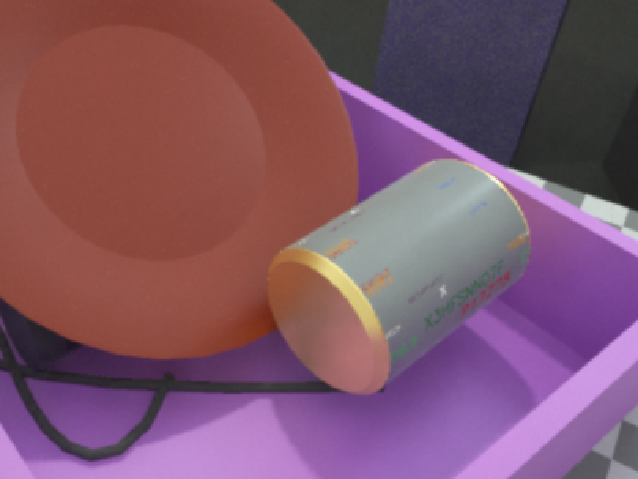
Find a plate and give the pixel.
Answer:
(126, 142)

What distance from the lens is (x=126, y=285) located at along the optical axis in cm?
34.6

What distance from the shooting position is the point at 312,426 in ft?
1.186

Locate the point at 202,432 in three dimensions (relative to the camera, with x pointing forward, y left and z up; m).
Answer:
(0.349, 0.056, -0.091)

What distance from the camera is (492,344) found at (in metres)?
0.419

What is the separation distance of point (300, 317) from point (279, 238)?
0.209 feet

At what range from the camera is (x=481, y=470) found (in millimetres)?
273

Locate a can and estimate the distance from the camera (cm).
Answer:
(397,273), 32.2 cm

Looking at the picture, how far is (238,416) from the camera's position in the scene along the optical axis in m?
0.359

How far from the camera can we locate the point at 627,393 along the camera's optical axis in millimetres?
358

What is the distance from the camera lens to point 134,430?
337 millimetres

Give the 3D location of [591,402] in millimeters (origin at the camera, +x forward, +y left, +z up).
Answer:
(304, -100, -61)

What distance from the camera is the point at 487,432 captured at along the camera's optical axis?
1.231 feet
